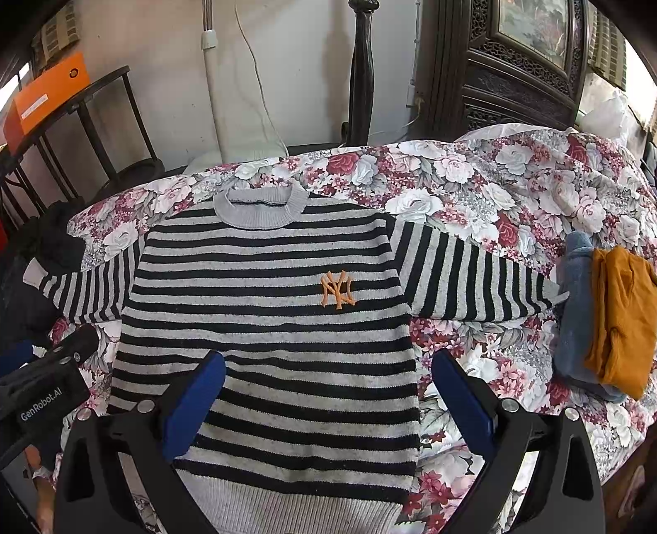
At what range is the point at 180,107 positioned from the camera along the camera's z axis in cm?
67.3

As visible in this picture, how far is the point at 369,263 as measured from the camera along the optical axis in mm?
357

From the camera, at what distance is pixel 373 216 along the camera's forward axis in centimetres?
39.9

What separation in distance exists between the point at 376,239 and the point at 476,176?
29.6cm

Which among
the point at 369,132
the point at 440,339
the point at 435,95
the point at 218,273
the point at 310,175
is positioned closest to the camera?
the point at 440,339

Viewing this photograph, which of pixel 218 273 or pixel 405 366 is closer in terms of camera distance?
pixel 405 366

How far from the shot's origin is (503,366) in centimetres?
25.3

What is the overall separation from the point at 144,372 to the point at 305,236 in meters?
0.32

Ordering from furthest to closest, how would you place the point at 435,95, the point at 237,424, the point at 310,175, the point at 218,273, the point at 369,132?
the point at 369,132, the point at 435,95, the point at 310,175, the point at 218,273, the point at 237,424

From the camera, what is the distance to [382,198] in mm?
433

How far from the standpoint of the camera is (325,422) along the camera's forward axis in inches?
8.82

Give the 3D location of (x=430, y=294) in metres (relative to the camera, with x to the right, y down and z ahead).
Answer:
(0.136, 0.036, 0.318)

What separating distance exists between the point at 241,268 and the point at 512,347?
0.41 meters

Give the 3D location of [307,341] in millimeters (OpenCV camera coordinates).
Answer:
(-25, 90, 302)

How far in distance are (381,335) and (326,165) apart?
0.32 metres

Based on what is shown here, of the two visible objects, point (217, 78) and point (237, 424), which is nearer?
point (237, 424)

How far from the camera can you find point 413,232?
0.38 m

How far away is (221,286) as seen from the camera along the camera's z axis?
0.35 metres

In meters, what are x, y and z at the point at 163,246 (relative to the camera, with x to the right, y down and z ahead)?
(-0.285, -0.039, 0.373)

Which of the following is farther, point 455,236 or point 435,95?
point 435,95

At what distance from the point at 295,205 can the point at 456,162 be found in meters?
0.36

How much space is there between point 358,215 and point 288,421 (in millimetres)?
318

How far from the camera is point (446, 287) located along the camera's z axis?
327 millimetres
